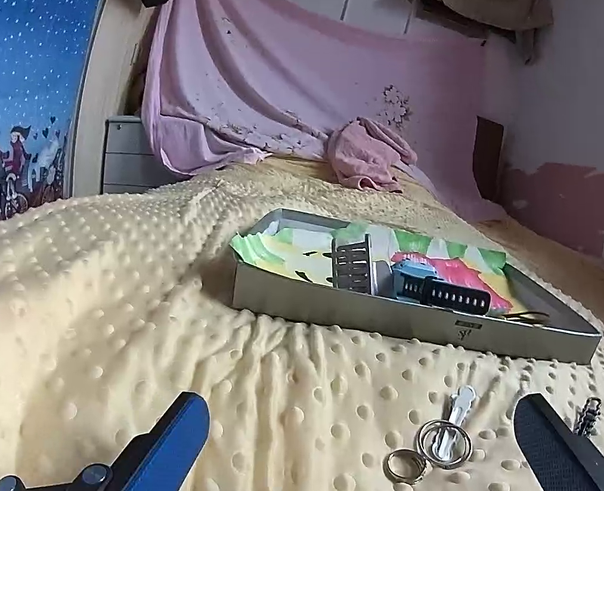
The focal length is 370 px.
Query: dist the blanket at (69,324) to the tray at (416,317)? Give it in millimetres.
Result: 235
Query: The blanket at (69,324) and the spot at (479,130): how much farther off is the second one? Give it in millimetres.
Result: 1562
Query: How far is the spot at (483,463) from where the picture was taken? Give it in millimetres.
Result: 152
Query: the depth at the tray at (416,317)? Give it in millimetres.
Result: 255
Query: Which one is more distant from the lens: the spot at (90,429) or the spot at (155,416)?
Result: spot at (155,416)
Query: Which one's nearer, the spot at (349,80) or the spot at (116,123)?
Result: spot at (116,123)
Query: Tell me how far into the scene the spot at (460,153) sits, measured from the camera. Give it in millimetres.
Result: 1750
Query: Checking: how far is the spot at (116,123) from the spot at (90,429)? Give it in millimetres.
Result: 1481
